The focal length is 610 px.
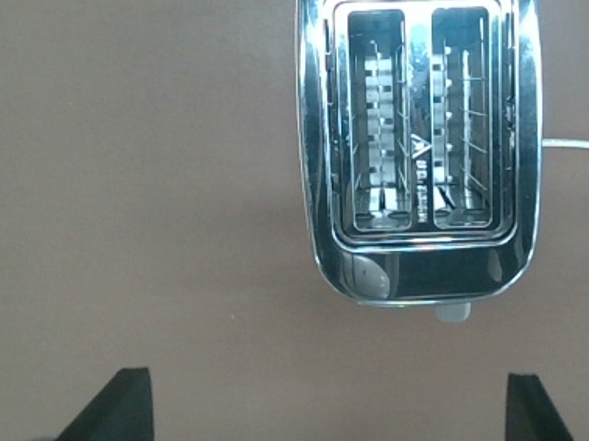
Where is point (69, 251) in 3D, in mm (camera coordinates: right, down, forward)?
(-215, 28, 619)

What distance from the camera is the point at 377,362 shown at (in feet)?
1.987

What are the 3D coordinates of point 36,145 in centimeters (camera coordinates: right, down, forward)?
(-24.1, -7.2, 59.9)

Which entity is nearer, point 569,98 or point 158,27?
point 569,98

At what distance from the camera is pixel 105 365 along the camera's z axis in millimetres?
642

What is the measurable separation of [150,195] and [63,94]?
123mm

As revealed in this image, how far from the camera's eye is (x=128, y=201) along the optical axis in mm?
600

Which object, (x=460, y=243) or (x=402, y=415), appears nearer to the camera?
(x=460, y=243)

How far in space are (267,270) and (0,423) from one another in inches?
12.52

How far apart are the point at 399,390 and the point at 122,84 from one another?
398mm

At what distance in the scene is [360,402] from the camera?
2.026 ft

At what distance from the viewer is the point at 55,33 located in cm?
57.3

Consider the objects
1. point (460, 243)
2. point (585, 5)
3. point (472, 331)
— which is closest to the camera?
point (460, 243)

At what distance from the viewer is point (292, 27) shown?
21.44 inches

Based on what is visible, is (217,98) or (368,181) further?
(217,98)

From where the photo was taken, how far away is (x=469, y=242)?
386 millimetres

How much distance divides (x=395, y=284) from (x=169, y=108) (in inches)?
11.59

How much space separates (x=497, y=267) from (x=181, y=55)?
34.8 centimetres

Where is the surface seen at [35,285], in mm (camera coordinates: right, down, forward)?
(-250, 62, 631)

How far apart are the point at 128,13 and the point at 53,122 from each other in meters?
0.125

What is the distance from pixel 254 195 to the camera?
1.915ft

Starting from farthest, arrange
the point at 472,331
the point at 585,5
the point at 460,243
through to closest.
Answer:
the point at 472,331 > the point at 585,5 > the point at 460,243

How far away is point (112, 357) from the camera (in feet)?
2.095
